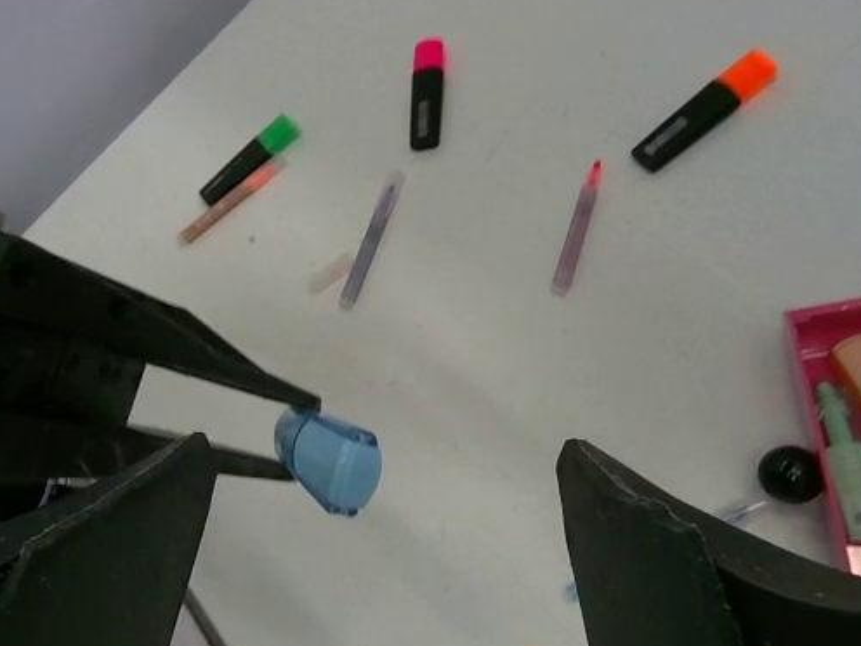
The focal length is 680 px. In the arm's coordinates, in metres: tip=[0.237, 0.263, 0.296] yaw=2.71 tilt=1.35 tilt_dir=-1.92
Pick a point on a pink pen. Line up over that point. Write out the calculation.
Pink pen: at (580, 219)
Where the gripper would land: (576, 607)
Gap right in the picture ≈ 0.030 m
Gap up in the picture ≈ 0.251 m
Picture right, in the arm's axes = (cos(yaw), sin(yaw)) = (cos(2.71), sin(2.71)) = (-0.908, 0.418)
Picture up, in the arm's axes = (-sin(yaw), cos(yaw)) = (-0.418, -0.908)
Move = gap right · picture right + gap up · picture up = 0.030 · (-0.908, 0.418) + 0.251 · (-0.418, -0.908) = (-0.132, -0.215) m
Target = tip + move = (0.237, 0.263) + (-0.132, -0.215) = (0.105, 0.048) m
Distance to move = √((-0.132)² + (-0.215)²) = 0.252 m
Lined up to begin with (within 0.02 m)? 0.252 ≥ 0.02, so no
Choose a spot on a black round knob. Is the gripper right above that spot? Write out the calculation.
Black round knob: at (788, 471)
Where the gripper would land: (576, 607)
Gap right in the picture ≈ 0.117 m
Gap up in the picture ≈ 0.057 m
Picture right, in the arm's axes = (cos(yaw), sin(yaw)) = (cos(2.71), sin(2.71)) = (-0.908, 0.418)
Picture up, in the arm's axes = (-sin(yaw), cos(yaw)) = (-0.418, -0.908)
Move = gap right · picture right + gap up · picture up = 0.117 · (-0.908, 0.418) + 0.057 · (-0.418, -0.908) = (-0.130, -0.003) m
Target = tip + move = (0.237, 0.263) + (-0.130, -0.003) = (0.107, 0.260) m
Distance to move = √((-0.130)² + (-0.003)²) = 0.130 m
Lined up (within 0.02 m)? 0.130 ≥ 0.02, so no
